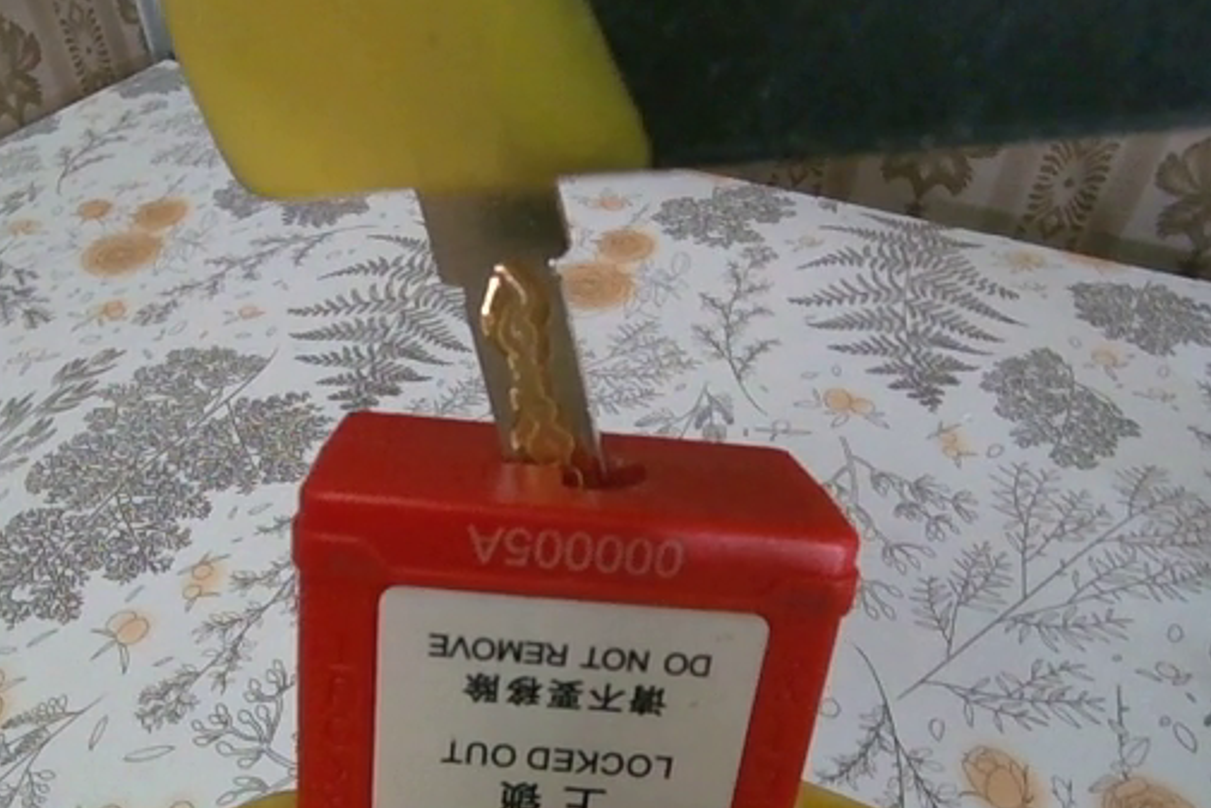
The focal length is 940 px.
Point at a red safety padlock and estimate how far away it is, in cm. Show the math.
Position in the image: (562, 684)
Edge pixels: (301, 698), (810, 743)
Apparent span = sqrt((810 - 301)^2 + (743 - 698)^2) = 511 px
Real span ≈ 3.7 cm
Depth = focal length * real span / apparent span = 940 * 3.7 / 511 = 6.8 cm
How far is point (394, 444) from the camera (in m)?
0.071
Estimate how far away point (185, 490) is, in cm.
34.9
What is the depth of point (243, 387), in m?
0.393
